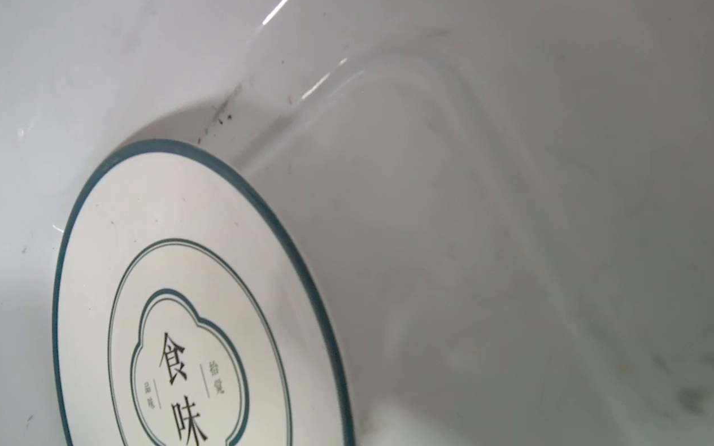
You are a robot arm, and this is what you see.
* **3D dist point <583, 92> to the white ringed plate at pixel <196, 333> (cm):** 13.3
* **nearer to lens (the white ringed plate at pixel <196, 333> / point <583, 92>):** point <583, 92>
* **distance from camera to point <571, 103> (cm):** 8.9
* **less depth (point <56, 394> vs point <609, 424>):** point <609, 424>
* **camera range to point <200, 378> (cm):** 13.7
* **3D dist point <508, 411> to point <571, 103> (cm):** 6.5
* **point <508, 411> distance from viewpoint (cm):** 9.5
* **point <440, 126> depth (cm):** 10.1
